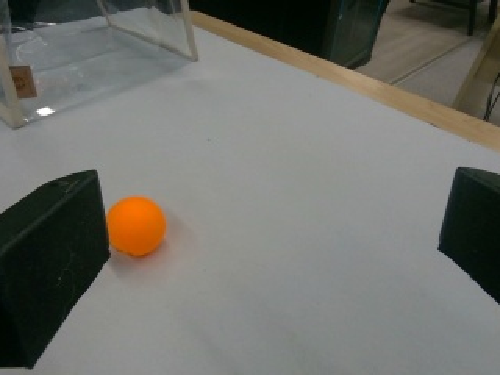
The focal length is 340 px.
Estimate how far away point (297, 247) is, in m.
0.249
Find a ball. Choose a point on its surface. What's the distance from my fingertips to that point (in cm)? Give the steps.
Where the fingertips would meet: at (276, 207), depth ≈ 11.2 cm
Ball: at (136, 225), depth ≈ 21.7 cm
Ahead = object depth − fingertip depth = 21.7 − 11.2 = 10.5 cm
Right of the fingertips ≈ -8.1 cm
Down from the fingertips ≈ 1.8 cm
Total distance = √(ahead² + right² + down²) = √(10.5² + (-8.1)² + 1.8²) = 13.4 cm
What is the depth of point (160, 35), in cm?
51.9
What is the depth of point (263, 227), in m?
0.261
